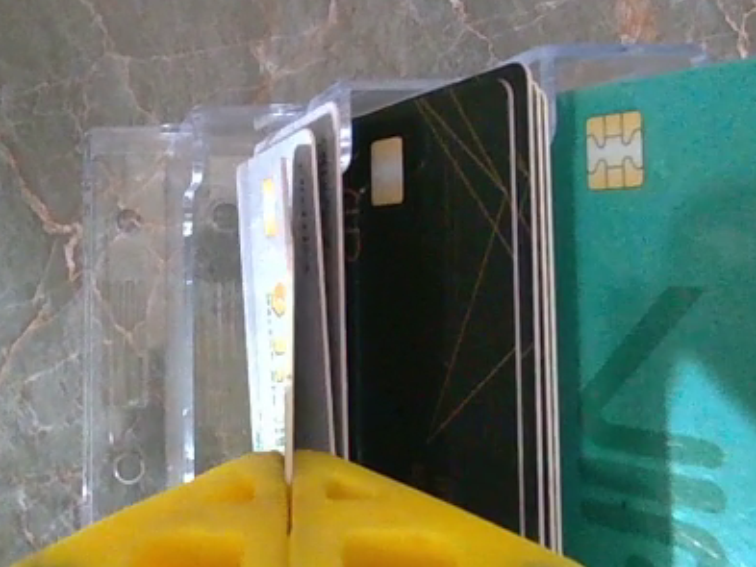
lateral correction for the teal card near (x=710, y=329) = right
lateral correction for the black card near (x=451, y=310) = right
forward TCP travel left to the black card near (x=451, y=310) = 1 in
